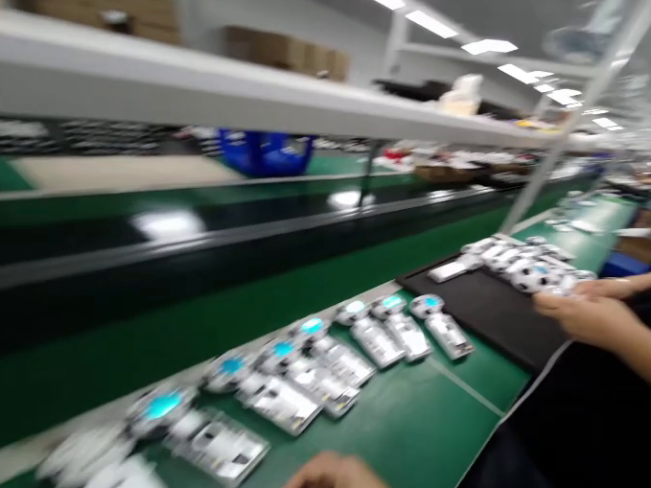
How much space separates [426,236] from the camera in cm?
128.0

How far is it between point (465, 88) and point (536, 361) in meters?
0.842

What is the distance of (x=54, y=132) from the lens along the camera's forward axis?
2.718 metres

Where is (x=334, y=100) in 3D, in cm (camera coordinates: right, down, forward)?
(1.5, -24.9, 39.5)

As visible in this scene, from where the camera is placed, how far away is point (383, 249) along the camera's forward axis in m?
1.103

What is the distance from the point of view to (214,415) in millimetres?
438

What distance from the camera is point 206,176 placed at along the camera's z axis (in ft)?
3.959

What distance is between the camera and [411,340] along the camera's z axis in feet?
1.781

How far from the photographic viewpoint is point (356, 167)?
147.6cm

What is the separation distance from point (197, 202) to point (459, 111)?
102.1 centimetres

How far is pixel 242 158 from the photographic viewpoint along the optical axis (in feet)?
4.182

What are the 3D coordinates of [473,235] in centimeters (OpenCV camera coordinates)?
(76.3, -6.0, 140.8)

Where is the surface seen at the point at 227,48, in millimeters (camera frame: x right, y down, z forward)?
(-790, -2228, 2817)

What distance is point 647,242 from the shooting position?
1431 mm

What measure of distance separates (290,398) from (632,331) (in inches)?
17.77
